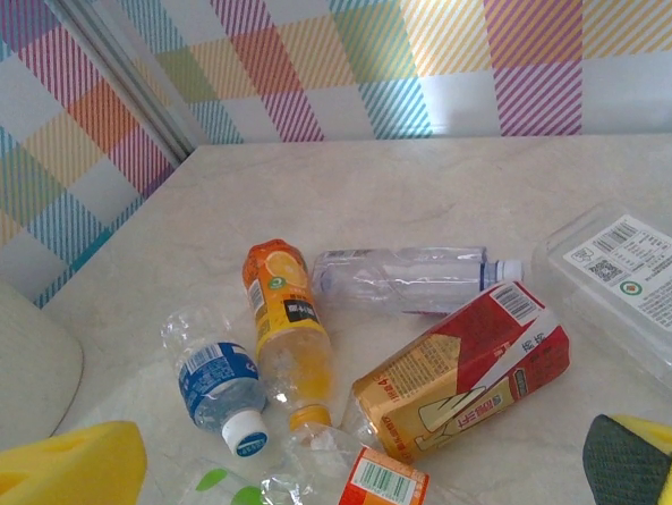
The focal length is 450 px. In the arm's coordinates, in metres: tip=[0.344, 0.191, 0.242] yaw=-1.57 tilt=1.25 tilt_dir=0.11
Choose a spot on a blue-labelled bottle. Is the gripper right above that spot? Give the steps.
Blue-labelled bottle: pixel (222, 392)
Going straight down, the gripper lands: below the picture
Gap right in the picture ≈ -0.173 m
Gap up in the picture ≈ 0.136 m
Picture right, in the arm's axes = (cos(yaw), sin(yaw)) = (cos(-1.57), sin(-1.57)) = (0.001, -1.000)
Picture up, in the arm's axes = (-sin(yaw), cos(yaw)) = (1.000, 0.001)
Move = gap right × picture right + gap up × picture up = -0.173 × (0.001, -1.000) + 0.136 × (1.000, 0.001) = (0.136, 0.173) m
Goal = tip + move = (0.344, 0.191) + (0.136, 0.173) = (0.480, 0.364) m
Distance to move = √(0.136² + 0.173²) = 0.220 m
Lined up (within 0.02 m)? 0.220 ≥ 0.02, so no
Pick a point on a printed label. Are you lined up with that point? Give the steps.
Printed label: pixel (655, 272)
Going straight down, the gripper lands: below the picture
Gap right in the picture ≈ 0.144 m
Gap up in the picture ≈ 0.163 m
Picture right, in the arm's axes = (cos(yaw), sin(yaw)) = (cos(-1.57), sin(-1.57)) = (0.001, -1.000)
Picture up, in the arm's axes = (-sin(yaw), cos(yaw)) = (1.000, 0.001)
Move = gap right × picture right + gap up × picture up = 0.144 × (0.001, -1.000) + 0.163 × (1.000, 0.001) = (0.163, -0.144) m
Goal = tip + move = (0.344, 0.191) + (0.163, -0.144) = (0.507, 0.047) m
Distance to move = √(0.163² + (-0.144)²) = 0.217 m
Lined up (within 0.02 m)? 0.217 ≥ 0.02, so no
